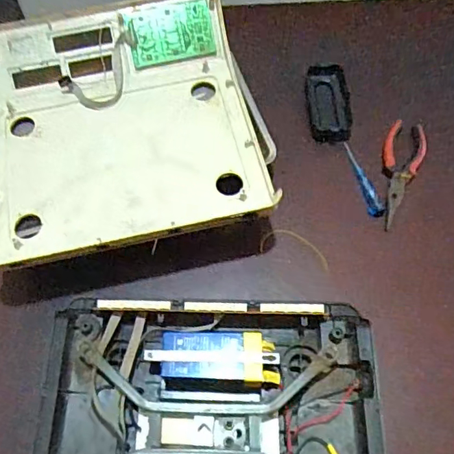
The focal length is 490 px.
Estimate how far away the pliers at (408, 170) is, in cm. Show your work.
Edge pixels: (401, 120), (385, 231)
Real size parallel to the image plane ≈ 14.1 cm
Apparent size = √((401 − 385)² + (231 − 120)²) = 112 px
Depth = focal length × real size / apparent size = 490 × 14.1 / 112 = 61.7 cm
